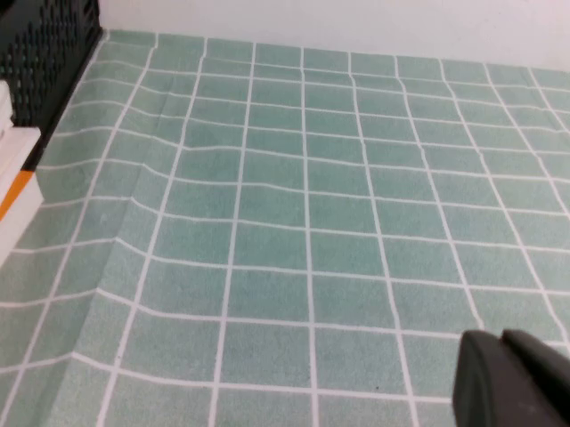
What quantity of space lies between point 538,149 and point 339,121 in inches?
6.66

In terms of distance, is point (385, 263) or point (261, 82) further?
point (261, 82)

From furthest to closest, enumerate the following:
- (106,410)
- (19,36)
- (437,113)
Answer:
(437,113)
(19,36)
(106,410)

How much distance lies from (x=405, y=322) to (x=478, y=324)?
4.2cm

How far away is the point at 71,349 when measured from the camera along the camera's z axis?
9.97 inches

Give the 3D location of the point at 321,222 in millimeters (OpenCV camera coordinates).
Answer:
(28, 2, 354)

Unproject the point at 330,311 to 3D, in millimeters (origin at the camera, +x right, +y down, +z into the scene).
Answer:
(29, 51, 297)

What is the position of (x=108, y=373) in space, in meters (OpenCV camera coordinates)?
(-0.078, 0.071, 0.249)

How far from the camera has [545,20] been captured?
546 millimetres

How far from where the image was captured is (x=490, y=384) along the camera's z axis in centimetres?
8.9

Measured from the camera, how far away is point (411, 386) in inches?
10.55

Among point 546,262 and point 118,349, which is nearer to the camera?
point 118,349

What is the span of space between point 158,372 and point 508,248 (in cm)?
23.8

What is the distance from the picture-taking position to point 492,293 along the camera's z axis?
32.5 centimetres

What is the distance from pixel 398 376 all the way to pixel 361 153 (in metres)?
0.201

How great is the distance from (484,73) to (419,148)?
17.4 centimetres

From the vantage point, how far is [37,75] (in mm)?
358

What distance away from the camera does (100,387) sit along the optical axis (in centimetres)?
24.3

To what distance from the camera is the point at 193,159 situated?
1.273 ft

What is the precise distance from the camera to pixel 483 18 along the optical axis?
0.541 meters

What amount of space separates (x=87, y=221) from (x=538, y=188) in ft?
1.073

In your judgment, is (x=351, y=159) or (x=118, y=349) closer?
(x=118, y=349)

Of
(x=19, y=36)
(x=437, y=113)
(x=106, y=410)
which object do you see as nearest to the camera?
(x=106, y=410)
